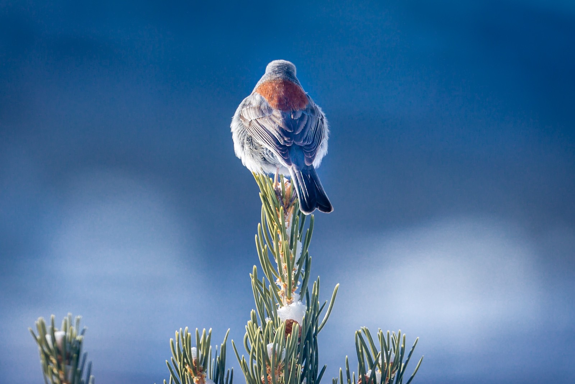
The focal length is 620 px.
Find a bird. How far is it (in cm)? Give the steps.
Position in the image: (283, 133)
Endpoints: (266, 67), (312, 212)
Span in pixels = √((312 - 266)² + (212 - 67)²) = 152 px
True span ≈ 13.0 cm
Depth = focal length · true span / span in pixels = 620 · 13.0 / 152 = 53.0 cm
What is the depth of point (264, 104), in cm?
54.6
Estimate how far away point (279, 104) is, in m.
0.543
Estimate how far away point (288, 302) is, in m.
0.326
